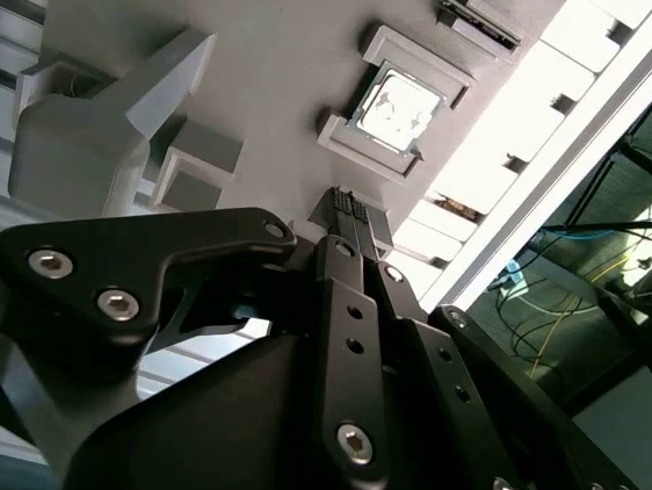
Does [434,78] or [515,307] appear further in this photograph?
[515,307]

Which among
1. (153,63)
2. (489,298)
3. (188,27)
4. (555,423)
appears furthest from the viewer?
(489,298)

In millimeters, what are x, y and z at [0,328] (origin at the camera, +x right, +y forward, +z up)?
(-51, 70, -13)

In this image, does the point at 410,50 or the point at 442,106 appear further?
the point at 442,106

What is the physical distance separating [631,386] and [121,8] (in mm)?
1834

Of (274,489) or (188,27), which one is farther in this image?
(188,27)

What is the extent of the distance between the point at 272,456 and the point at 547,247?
1263 mm

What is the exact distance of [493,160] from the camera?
0.274 metres

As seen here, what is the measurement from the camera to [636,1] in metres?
0.230

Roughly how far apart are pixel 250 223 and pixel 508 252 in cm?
23.9

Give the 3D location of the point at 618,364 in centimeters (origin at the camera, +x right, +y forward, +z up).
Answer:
(100.8, 158.9, -41.0)

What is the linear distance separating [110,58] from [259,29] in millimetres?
77

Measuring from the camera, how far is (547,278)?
1.317 metres

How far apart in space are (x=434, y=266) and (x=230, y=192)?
0.480 feet

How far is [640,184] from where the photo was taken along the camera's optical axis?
121.5 cm

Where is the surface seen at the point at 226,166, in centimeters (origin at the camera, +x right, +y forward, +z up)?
(-4.9, 22.7, 3.9)

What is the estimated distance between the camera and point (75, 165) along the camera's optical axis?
0.367 ft

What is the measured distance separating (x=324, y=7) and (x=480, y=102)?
95mm

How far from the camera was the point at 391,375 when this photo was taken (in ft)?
0.312

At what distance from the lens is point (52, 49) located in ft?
0.741

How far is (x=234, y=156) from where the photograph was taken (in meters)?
0.241

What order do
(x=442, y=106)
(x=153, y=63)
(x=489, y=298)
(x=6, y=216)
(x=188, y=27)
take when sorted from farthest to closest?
(x=489, y=298)
(x=6, y=216)
(x=442, y=106)
(x=188, y=27)
(x=153, y=63)

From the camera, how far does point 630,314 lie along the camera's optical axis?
4.589ft
